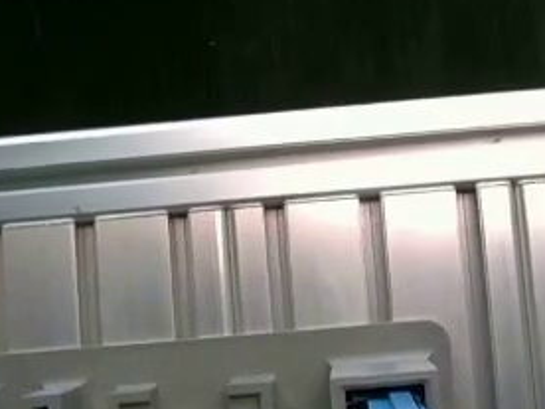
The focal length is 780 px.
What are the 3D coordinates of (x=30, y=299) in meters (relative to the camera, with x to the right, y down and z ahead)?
(-0.097, 0.038, 0.322)

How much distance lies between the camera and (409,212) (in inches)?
12.34

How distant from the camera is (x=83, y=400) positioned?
31.0cm

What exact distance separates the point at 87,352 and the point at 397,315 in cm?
12.4

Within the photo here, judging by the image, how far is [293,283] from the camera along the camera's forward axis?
0.315 m

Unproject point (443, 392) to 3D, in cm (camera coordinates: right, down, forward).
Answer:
(6.8, 7.5, 30.5)

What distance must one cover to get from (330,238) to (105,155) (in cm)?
9.6

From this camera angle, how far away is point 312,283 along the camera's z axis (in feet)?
1.032

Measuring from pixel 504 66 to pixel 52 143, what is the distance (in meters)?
0.860

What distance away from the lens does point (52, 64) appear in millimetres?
1136

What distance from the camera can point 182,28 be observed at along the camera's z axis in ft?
3.666

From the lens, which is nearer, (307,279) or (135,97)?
(307,279)

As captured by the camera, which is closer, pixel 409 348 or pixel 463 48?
pixel 409 348

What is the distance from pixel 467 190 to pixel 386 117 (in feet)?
0.146

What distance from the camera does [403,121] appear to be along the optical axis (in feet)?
1.030

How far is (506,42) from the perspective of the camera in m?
1.064

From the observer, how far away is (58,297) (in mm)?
321

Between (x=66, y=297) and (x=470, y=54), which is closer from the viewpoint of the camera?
(x=66, y=297)

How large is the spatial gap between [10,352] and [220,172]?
0.109 metres

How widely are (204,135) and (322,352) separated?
0.099m

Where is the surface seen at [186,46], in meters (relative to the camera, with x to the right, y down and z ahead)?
(-0.119, -0.222, 1.114)
